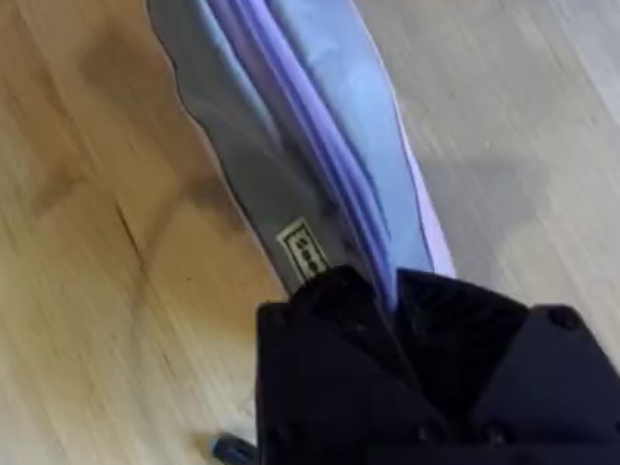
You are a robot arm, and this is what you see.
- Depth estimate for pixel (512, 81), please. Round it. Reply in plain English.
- Seen from the camera, pixel (512, 81) lies at a depth of 0.28 metres.
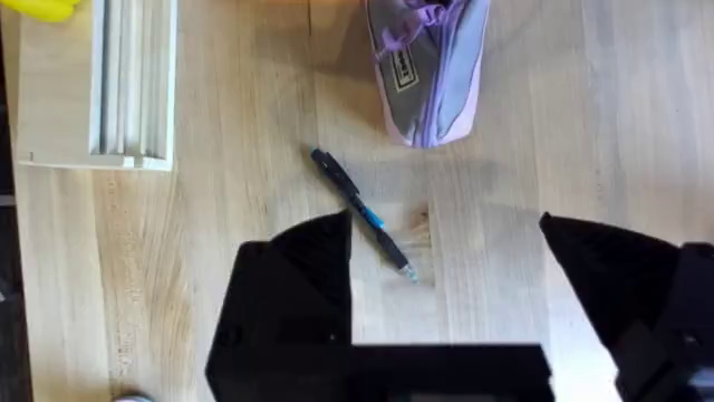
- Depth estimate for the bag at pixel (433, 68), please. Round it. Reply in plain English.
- Seen from the camera, the bag at pixel (433, 68) lies at a depth of 0.27 metres.
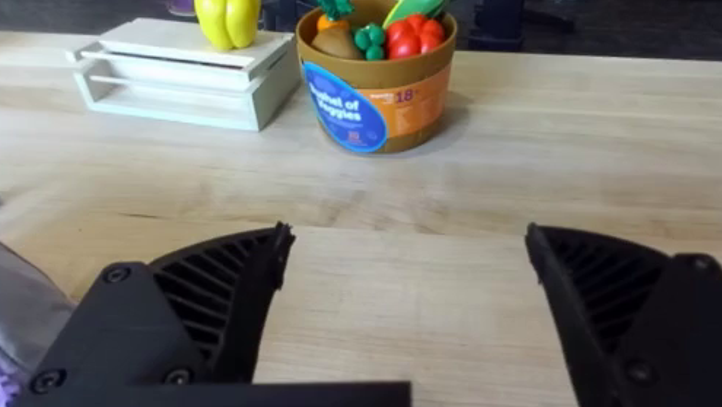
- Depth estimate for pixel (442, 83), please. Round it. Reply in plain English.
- Seen from the camera, pixel (442, 83) lies at a depth of 0.45 metres.
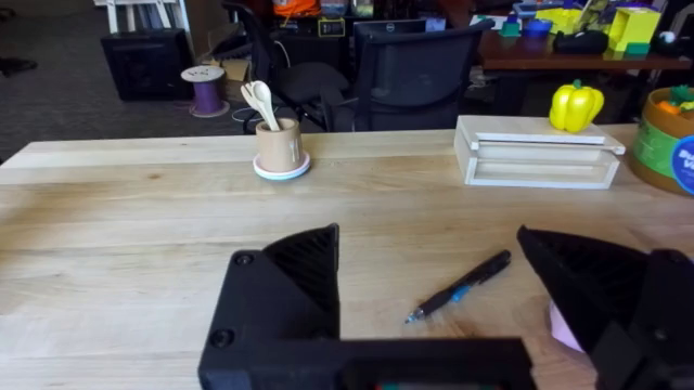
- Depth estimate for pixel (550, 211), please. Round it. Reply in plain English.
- Seen from the camera, pixel (550, 211) lies at a depth of 0.48 metres.
